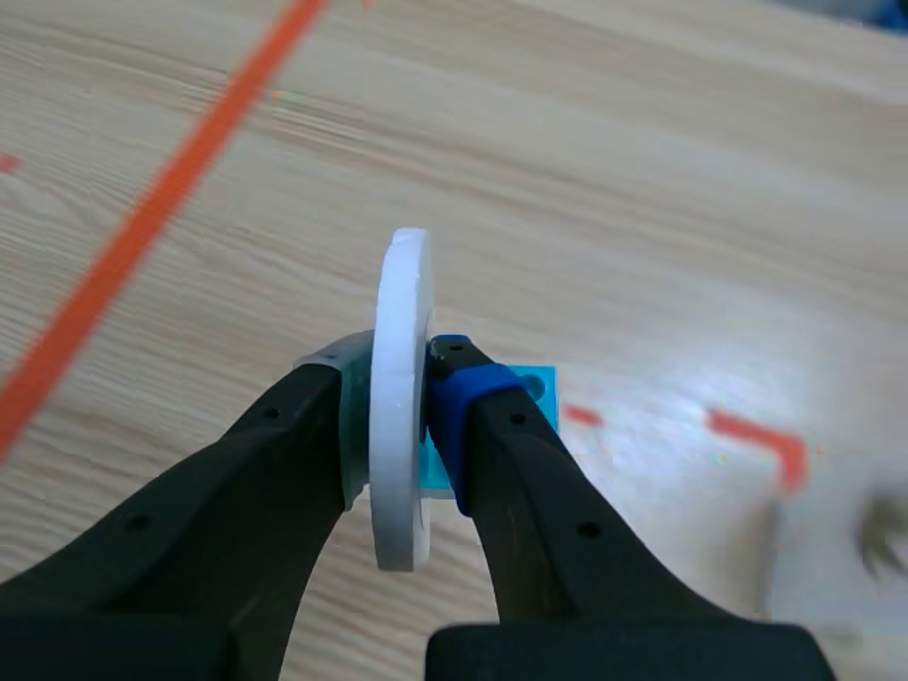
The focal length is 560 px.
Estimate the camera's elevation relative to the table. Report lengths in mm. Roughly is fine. 222 mm
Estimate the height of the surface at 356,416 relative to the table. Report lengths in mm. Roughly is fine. 117 mm
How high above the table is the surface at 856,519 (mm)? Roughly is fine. 0 mm
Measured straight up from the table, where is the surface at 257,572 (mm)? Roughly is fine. 136 mm
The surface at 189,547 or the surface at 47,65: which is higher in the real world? the surface at 189,547
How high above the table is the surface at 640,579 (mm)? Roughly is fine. 160 mm
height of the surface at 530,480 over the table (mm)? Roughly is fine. 148 mm
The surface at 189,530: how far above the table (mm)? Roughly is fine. 153 mm
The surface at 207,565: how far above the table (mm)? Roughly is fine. 148 mm
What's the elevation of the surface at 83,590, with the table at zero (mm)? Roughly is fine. 160 mm
